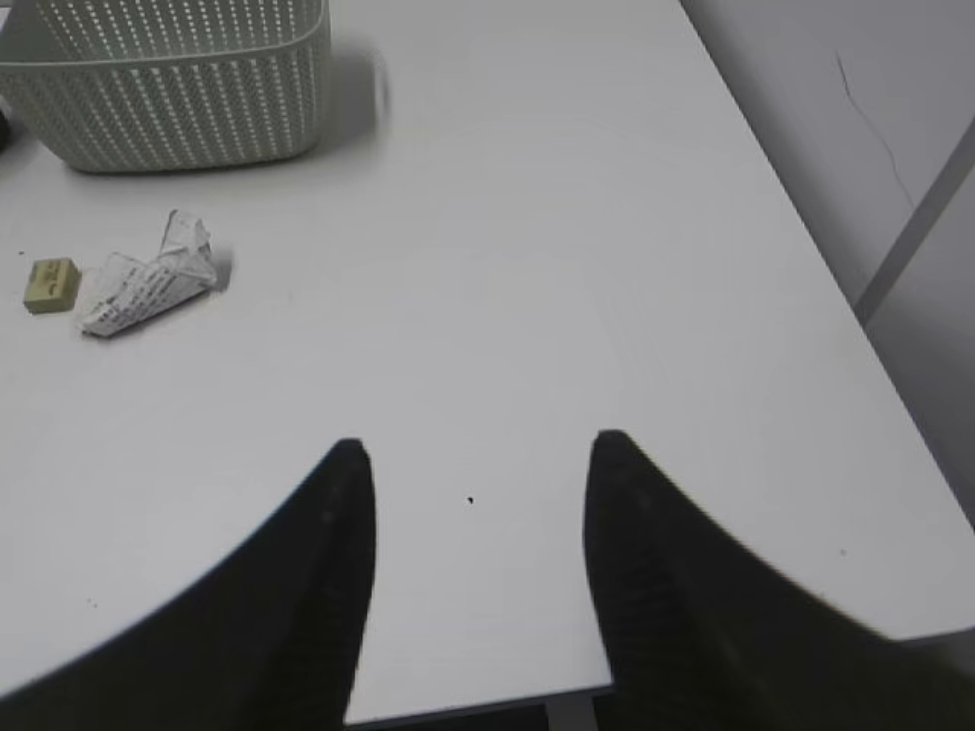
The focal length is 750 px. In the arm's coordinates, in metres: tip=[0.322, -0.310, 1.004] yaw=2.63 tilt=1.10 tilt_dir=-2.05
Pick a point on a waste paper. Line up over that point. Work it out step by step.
Waste paper: pixel (147, 282)
Going straight down, the gripper lands: below the picture
Offset right in the picture ~ -0.188 m
Offset up in the picture ~ 0.227 m
Picture right, in the arm's axes = (cos(yaw), sin(yaw)) = (cos(2.63), sin(2.63)) = (-0.872, 0.490)
Picture up, in the arm's axes = (-sin(yaw), cos(yaw)) = (-0.490, -0.872)
Move = offset right * picture right + offset up * picture up = -0.188 * (-0.872, 0.490) + 0.227 * (-0.490, -0.872) = (0.053, -0.290) m
New position = tip + move = (0.322, -0.310) + (0.053, -0.290) = (0.375, -0.600) m
Distance to move = sqrt(0.053**2 + (-0.290)**2) = 0.295 m
Lined up already (within 0.02 m)? 0.295 >= 0.02, so no
